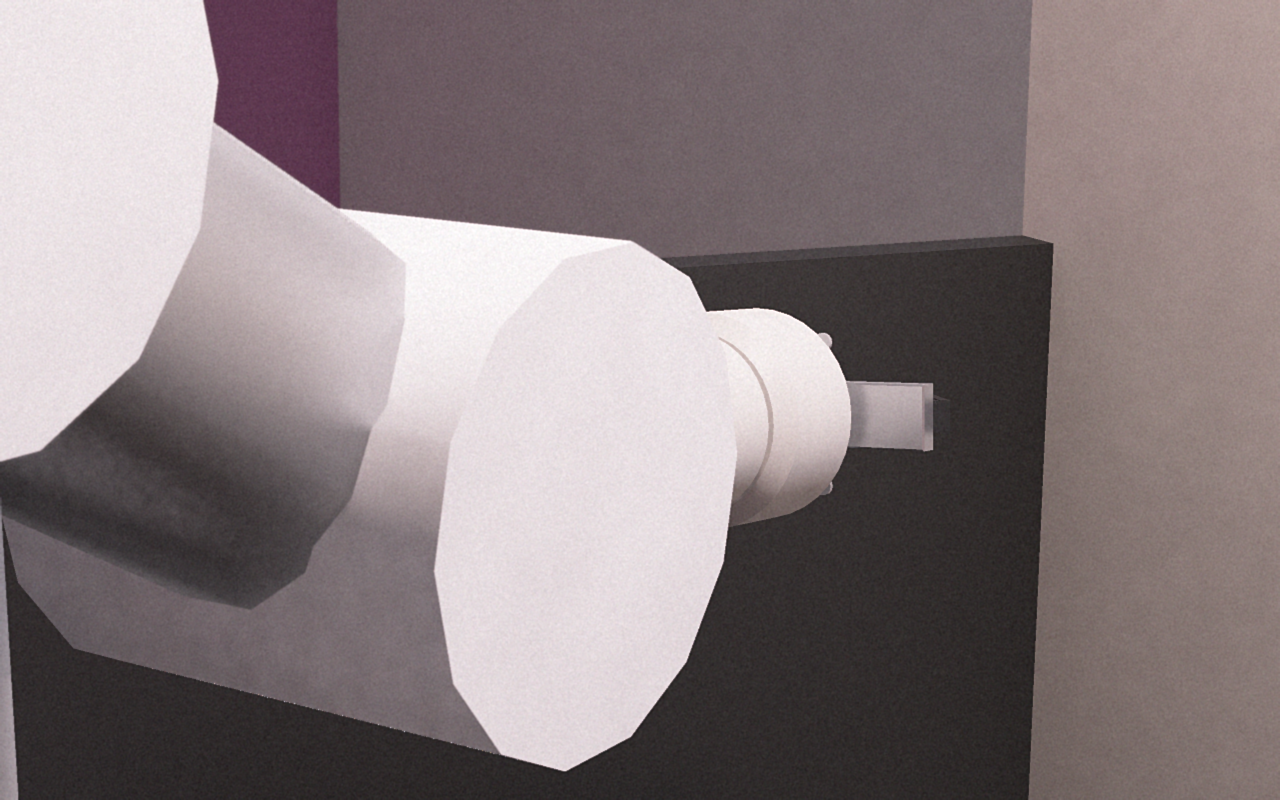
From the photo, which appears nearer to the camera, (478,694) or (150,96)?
(150,96)

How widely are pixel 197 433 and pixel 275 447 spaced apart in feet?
0.060

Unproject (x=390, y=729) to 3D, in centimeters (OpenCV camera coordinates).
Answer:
(-8.1, 10.7, 82.6)

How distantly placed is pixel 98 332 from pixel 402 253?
0.399 feet

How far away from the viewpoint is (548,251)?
500 millimetres

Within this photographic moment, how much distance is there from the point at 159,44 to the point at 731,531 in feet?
1.603

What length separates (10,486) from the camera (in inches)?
17.40

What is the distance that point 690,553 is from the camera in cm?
54.6

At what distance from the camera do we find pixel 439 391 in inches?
18.73

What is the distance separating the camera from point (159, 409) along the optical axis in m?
0.437

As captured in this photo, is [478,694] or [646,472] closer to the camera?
[478,694]

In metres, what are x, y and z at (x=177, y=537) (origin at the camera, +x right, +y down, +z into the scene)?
(-0.085, 0.025, 0.468)

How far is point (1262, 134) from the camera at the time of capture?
0.785 metres

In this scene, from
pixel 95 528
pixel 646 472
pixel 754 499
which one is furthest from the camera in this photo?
pixel 754 499

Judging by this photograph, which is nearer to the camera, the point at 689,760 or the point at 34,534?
the point at 34,534

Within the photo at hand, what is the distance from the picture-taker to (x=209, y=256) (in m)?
0.438

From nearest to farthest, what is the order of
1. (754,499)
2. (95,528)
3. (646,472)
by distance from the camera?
1. (95,528)
2. (646,472)
3. (754,499)

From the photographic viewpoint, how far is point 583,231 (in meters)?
4.142

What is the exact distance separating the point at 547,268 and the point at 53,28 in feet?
0.443

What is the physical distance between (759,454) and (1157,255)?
25.1 cm

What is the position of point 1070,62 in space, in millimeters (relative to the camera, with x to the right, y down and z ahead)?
(148, -116, 876)

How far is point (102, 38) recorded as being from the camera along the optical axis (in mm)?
387
